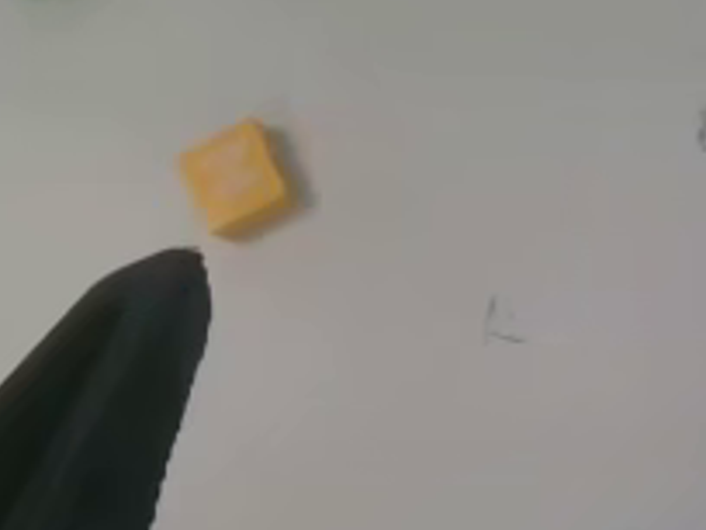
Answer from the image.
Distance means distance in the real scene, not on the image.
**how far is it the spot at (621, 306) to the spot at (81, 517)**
~11.5 in

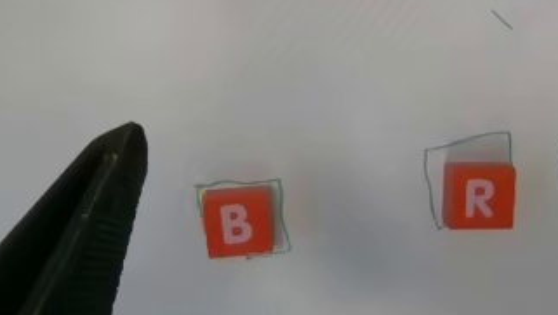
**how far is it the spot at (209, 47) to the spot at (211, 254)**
~3.7 in

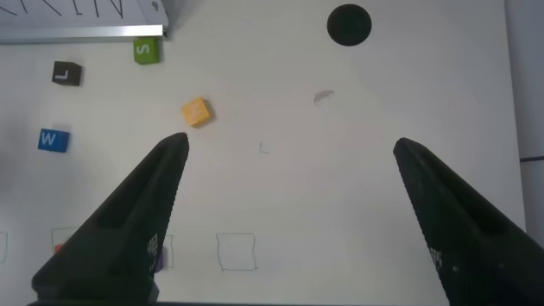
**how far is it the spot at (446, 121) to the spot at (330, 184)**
~6.7 in

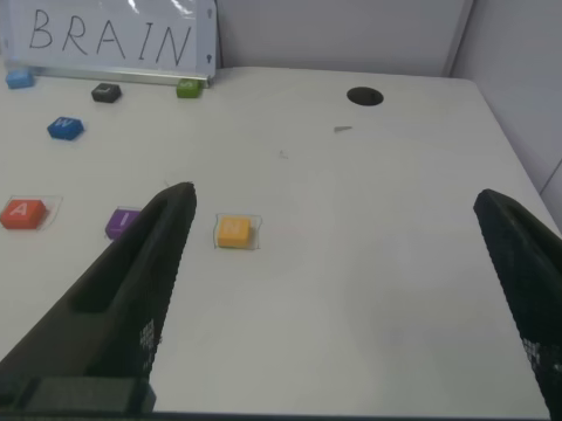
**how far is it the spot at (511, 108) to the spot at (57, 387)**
~24.9 in

